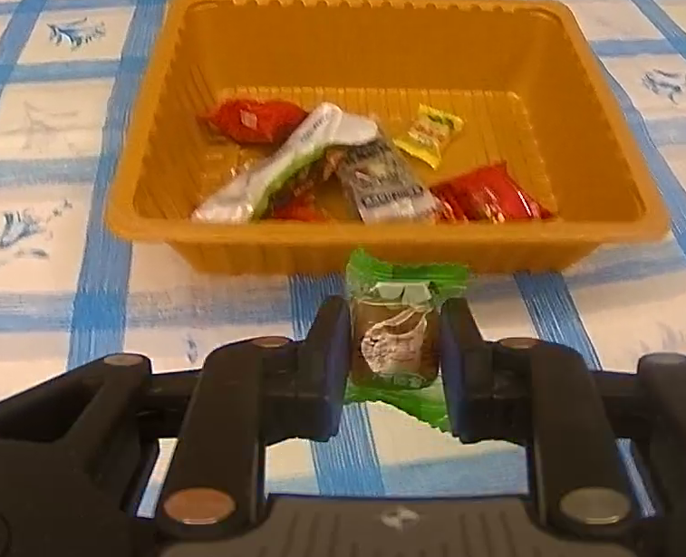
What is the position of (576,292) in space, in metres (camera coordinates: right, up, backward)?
(0.127, -0.011, -0.356)

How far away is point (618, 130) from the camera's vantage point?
0.346 meters

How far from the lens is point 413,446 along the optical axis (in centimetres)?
30.1

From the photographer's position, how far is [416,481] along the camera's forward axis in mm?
289

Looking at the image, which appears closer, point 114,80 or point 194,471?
point 194,471

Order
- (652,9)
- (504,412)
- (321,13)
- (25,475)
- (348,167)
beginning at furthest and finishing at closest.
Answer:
(652,9) → (321,13) → (348,167) → (504,412) → (25,475)

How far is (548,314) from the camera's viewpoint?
34.8 centimetres

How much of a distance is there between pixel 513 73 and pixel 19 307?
1.153ft

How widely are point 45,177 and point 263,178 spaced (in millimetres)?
152

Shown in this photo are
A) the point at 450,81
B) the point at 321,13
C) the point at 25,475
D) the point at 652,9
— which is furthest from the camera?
the point at 652,9

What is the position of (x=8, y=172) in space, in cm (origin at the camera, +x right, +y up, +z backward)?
(-21.6, 5.9, -39.5)

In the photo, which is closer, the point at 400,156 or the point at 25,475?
the point at 25,475

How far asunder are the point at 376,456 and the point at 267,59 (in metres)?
0.272

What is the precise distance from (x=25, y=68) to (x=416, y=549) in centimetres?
50.8

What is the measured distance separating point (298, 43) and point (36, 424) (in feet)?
1.270

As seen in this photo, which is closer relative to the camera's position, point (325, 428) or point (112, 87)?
point (325, 428)

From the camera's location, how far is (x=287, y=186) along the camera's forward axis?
357 mm

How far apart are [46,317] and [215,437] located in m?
0.290

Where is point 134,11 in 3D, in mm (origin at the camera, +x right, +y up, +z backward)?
(-181, 219, -522)

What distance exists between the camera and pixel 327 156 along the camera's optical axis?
37.1cm

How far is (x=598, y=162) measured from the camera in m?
0.358

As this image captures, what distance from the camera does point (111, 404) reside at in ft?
0.284

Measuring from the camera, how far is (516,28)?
42.4 centimetres
